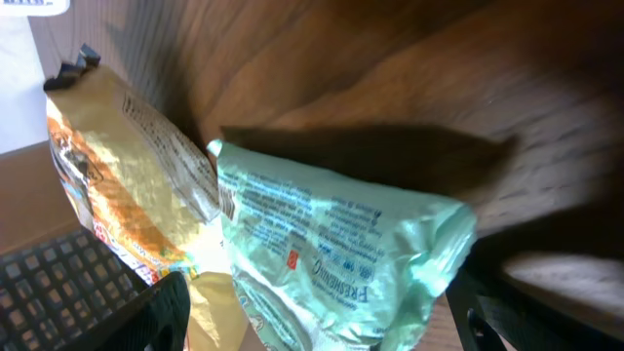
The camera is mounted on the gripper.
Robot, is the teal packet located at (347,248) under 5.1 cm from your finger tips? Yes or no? yes
